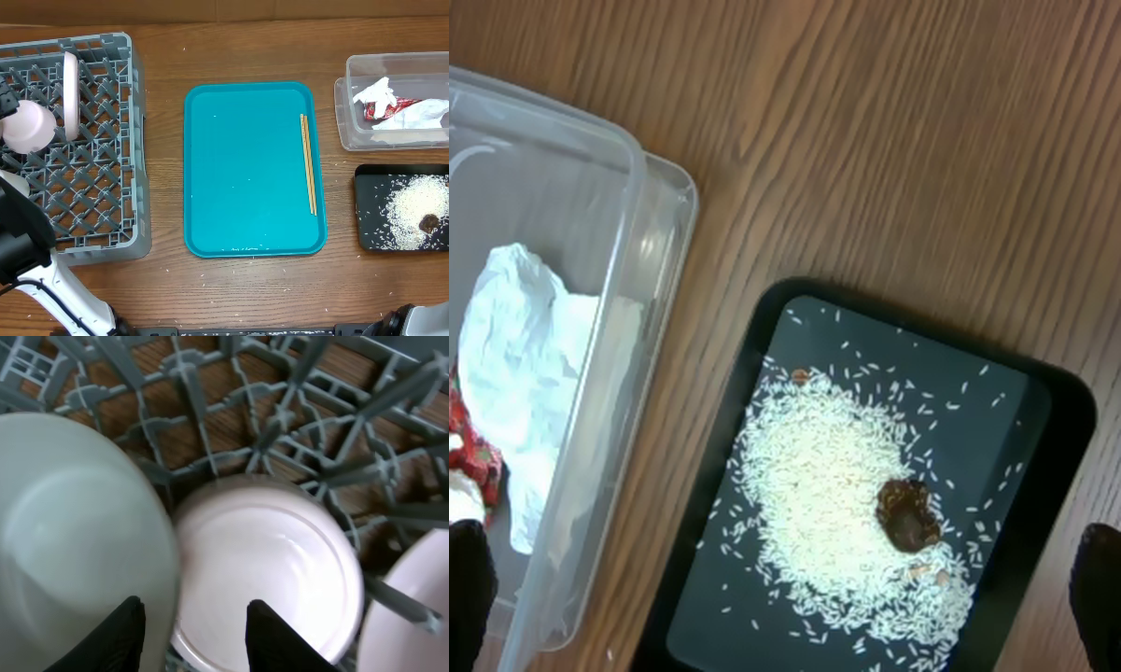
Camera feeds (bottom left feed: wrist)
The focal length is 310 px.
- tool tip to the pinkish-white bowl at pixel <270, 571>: 58 millimeters
